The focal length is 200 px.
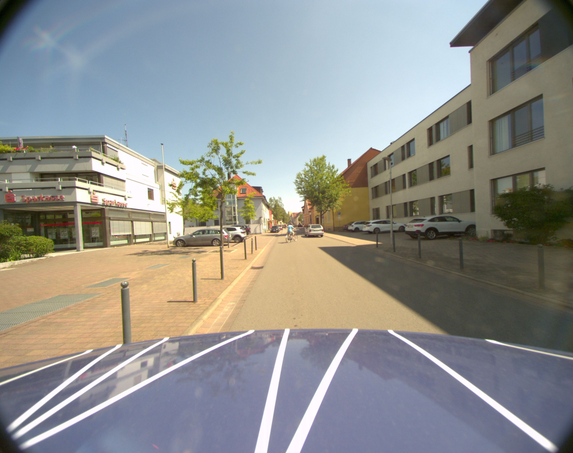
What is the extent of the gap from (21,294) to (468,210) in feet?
77.2

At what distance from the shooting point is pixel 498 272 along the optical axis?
5.73 m

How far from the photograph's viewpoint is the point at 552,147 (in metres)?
8.54

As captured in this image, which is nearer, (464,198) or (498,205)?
(498,205)

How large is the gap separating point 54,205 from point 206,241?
10.0 m

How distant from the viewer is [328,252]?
11.1 metres

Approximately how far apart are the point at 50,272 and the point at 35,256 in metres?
5.48

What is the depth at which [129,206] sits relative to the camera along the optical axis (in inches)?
743

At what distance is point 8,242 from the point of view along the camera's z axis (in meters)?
10.0

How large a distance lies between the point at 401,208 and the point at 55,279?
28022 millimetres

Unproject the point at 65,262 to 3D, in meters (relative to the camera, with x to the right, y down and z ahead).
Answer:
(-12.11, 1.81, 10.98)

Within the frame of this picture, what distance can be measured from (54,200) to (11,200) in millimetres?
2668

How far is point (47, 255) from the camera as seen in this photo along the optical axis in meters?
11.7

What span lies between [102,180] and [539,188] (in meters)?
26.9

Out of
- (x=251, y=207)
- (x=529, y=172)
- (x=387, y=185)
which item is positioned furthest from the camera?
(x=251, y=207)

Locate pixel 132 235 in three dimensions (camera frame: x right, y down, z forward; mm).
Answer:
(-14798, 620, 19215)

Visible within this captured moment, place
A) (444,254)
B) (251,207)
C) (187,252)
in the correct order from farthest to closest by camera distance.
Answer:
(251,207) > (187,252) > (444,254)

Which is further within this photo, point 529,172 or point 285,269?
point 529,172

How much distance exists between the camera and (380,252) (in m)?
10.3

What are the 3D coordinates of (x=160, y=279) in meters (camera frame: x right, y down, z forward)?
(-4.21, 1.68, 6.68)

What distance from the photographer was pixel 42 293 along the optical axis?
5488 millimetres

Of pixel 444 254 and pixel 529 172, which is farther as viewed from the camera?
pixel 529 172

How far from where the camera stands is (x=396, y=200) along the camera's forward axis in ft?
82.4
